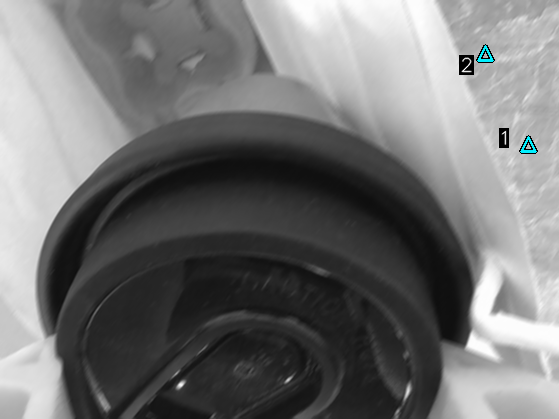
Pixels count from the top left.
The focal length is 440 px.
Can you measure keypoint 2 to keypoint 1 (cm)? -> 7.7 cm.
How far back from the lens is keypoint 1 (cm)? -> 34.0 cm.
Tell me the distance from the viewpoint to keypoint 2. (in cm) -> 31.9 cm.
